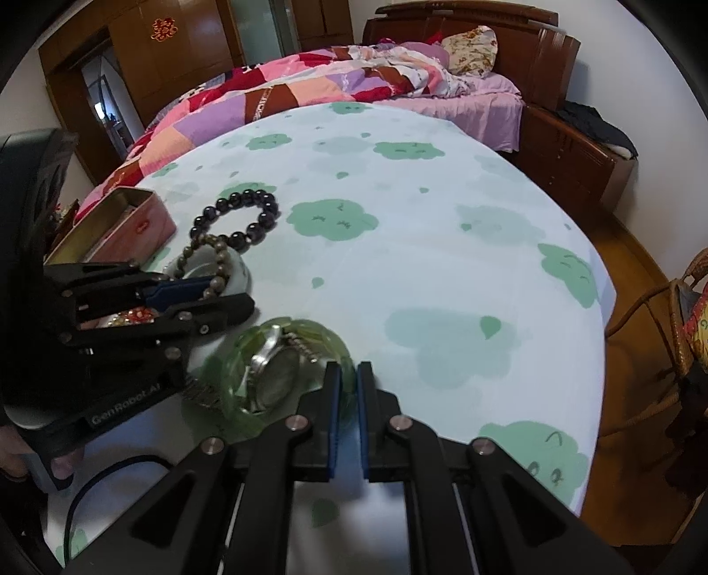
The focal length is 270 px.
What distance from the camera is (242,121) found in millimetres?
668

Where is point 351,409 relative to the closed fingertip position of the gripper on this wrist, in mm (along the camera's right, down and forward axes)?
(2, 11, -15)

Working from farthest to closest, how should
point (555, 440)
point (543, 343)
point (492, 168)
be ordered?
1. point (492, 168)
2. point (543, 343)
3. point (555, 440)

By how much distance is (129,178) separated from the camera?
0.607 metres

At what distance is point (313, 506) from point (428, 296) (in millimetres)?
117

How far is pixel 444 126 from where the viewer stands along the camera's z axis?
25.7cm

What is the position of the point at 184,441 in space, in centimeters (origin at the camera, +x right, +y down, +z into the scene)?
(-8.6, 7.5, 11.3)

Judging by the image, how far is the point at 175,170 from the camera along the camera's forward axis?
0.312m

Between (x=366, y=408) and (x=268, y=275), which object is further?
(x=268, y=275)

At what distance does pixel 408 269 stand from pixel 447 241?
3.5cm

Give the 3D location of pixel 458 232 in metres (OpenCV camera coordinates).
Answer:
(0.074, -0.045, 0.163)

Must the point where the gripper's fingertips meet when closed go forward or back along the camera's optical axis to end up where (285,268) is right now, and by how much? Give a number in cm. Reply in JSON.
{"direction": "forward", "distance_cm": 4.2}

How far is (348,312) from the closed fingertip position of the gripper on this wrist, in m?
0.035

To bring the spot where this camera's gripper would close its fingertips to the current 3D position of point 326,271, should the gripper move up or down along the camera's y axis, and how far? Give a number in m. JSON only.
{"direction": "up", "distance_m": 0.055}

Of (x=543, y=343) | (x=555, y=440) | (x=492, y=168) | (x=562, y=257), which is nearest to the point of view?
(x=555, y=440)

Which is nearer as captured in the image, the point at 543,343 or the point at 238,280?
the point at 543,343

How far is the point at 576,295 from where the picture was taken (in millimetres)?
118

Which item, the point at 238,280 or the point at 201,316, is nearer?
the point at 201,316

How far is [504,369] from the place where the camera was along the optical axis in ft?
0.355

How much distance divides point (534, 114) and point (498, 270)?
1.295 metres

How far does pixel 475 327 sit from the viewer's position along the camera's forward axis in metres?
0.124

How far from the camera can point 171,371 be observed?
86mm

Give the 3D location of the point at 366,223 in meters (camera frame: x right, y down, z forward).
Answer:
(0.015, -0.054, 0.182)

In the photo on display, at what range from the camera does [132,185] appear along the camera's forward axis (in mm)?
615

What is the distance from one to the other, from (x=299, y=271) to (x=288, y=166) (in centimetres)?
15.0

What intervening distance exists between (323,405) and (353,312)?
6.5 centimetres

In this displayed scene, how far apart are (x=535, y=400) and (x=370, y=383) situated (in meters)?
0.078
